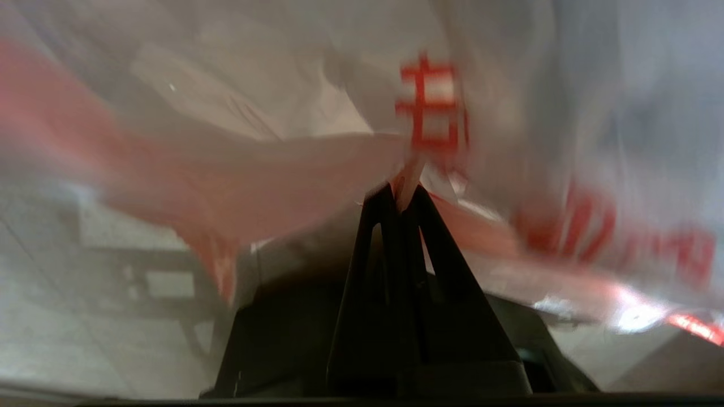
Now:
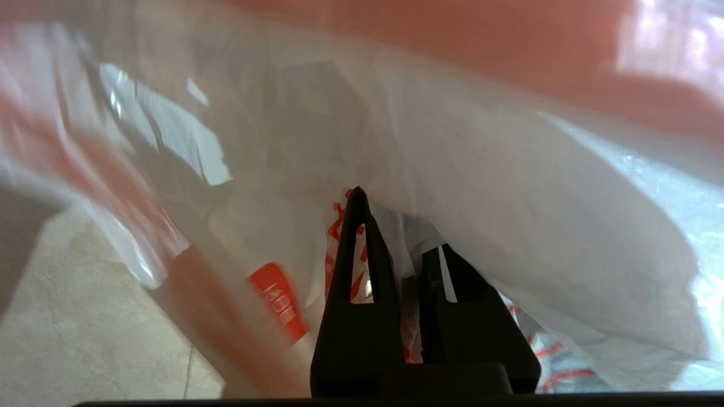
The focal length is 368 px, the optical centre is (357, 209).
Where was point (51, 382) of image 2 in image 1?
[128, 198]
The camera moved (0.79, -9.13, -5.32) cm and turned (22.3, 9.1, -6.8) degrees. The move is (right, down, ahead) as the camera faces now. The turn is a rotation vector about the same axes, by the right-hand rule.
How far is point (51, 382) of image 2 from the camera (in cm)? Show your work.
Match in image 1: (128, 198)
Lens distortion: small
With the camera's turn undone = (128, 198) rotated by (-22.3, -9.1, 6.8) degrees = (15, 318)
Shift in y = 318 - 382 = -64 px
Pixels from centre = 318 - 209 = 109 px
Depth = (focal length * move down - pixels from centre * move ahead) / shift = (368 * (-9.13) - 109 * (-5.32)) / (-64) = (-3359.84 - (-579.88)) / (-64) = -2779.96 / (-64) = 43.4 cm
